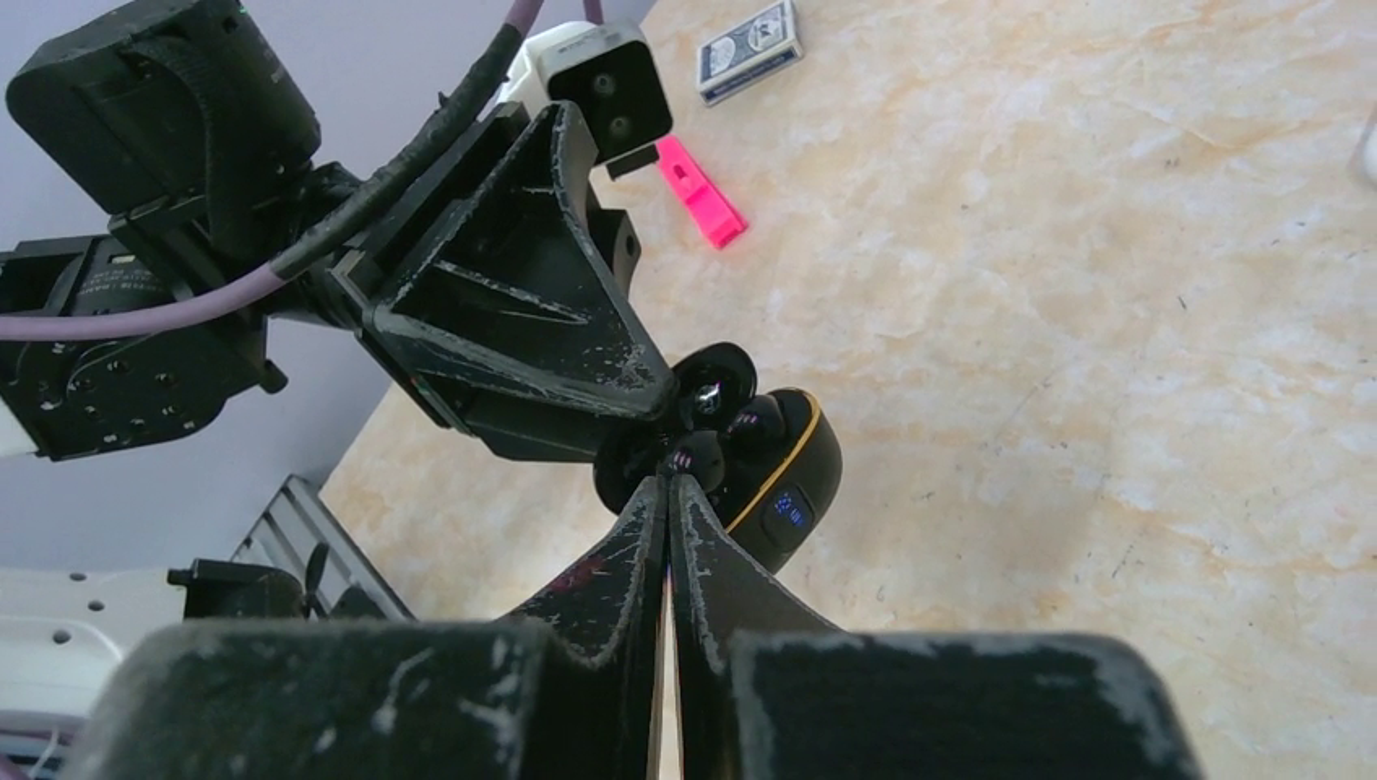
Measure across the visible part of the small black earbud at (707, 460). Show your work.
Real span ≈ 1.4 cm
Endpoints: (677, 442), (725, 471)
Apparent span = √((725 − 677)² + (471 − 442)²) = 56 px
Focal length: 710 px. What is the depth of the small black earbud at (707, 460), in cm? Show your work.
Distance from the camera = focal length × real span / apparent span = 710 × 1.4 / 56 = 17.7 cm
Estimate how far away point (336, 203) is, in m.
0.238
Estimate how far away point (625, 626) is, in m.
0.074
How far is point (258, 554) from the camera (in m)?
0.659
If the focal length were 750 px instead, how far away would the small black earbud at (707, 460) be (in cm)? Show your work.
Distance from the camera = focal length × real span / apparent span = 750 × 1.4 / 56 = 18.8 cm
